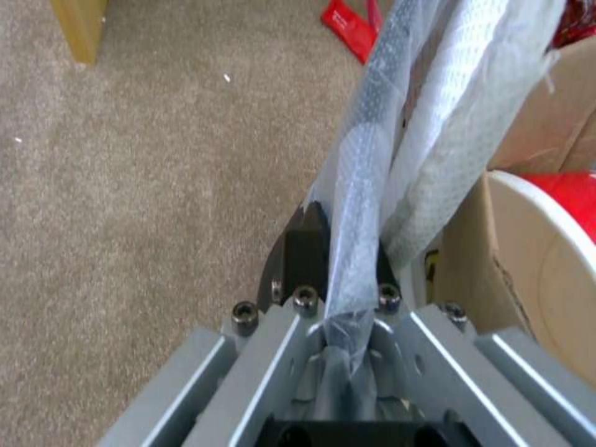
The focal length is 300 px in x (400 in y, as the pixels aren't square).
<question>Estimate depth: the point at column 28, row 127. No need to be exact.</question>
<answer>38 cm</answer>
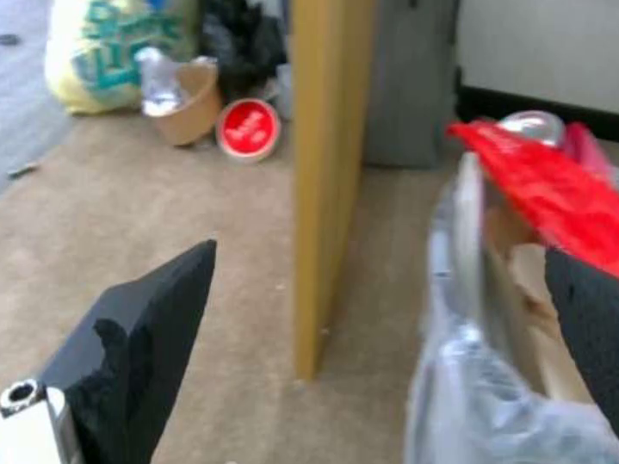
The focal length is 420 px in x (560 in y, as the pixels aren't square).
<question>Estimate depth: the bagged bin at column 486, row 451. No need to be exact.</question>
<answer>23 cm</answer>
